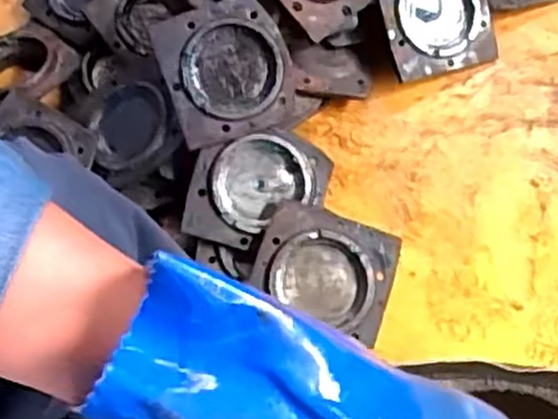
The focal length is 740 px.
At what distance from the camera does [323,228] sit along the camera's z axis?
2.951 feet

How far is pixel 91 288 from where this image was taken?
0.32m

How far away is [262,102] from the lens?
92.5 cm

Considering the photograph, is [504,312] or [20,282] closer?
[20,282]

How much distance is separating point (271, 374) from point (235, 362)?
0.01 meters

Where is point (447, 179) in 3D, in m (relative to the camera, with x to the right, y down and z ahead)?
(0.220, -0.041, 0.982)

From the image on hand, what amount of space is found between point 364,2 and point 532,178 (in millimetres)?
335

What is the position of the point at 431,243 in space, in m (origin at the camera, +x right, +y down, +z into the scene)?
(0.188, 0.041, 0.932)

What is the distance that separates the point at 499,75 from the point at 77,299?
0.88 m

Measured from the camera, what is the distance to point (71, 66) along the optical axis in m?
1.10

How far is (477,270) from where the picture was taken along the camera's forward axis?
91.8 centimetres

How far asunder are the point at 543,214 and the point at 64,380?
2.487ft

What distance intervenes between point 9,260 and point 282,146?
63.8cm

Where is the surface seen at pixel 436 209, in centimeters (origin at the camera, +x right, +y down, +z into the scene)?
(20.0, -0.2, 96.3)

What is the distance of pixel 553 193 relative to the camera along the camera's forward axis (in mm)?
962

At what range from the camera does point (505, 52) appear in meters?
1.09

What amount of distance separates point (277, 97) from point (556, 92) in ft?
1.35

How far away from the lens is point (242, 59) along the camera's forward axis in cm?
94.3

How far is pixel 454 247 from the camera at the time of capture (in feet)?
3.07
